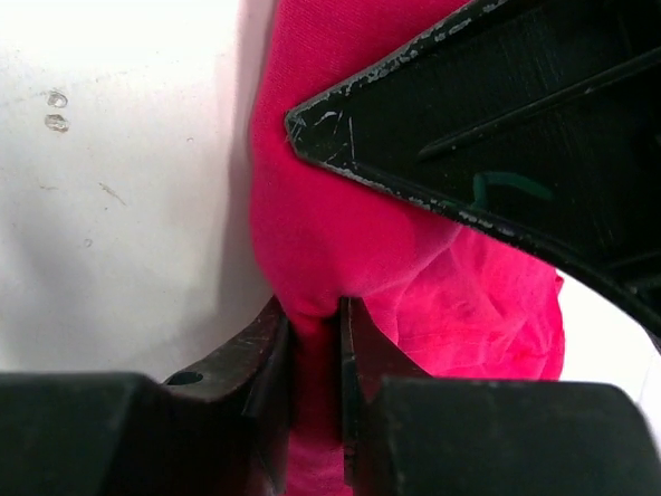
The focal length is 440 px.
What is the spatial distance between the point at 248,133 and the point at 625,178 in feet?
0.32

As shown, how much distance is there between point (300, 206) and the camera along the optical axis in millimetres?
124

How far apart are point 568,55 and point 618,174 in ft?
0.08

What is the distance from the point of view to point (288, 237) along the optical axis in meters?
0.13

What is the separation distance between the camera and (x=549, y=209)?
0.291 ft

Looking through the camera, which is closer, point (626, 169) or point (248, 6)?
point (626, 169)

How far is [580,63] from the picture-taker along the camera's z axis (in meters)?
0.08

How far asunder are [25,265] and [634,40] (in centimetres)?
13.7

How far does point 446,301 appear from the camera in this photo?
7.84 inches

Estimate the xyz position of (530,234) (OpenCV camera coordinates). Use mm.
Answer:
(42, -3, 91)

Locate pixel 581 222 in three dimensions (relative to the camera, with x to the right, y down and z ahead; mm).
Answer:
(50, -5, 86)

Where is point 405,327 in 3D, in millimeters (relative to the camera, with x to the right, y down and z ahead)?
(33, 35, 191)

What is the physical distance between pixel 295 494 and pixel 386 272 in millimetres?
84

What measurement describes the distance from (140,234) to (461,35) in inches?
3.72

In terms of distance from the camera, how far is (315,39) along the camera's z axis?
0.12 meters

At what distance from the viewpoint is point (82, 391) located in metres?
0.03

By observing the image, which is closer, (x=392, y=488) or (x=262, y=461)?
(x=392, y=488)

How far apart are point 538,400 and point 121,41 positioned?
114 mm

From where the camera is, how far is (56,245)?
0.11 m

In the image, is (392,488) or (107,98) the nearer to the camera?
(392,488)

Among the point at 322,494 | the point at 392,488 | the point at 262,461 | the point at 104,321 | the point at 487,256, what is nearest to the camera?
the point at 392,488

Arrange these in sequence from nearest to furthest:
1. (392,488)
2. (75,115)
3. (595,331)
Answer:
(392,488), (75,115), (595,331)

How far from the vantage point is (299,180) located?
12.3 cm
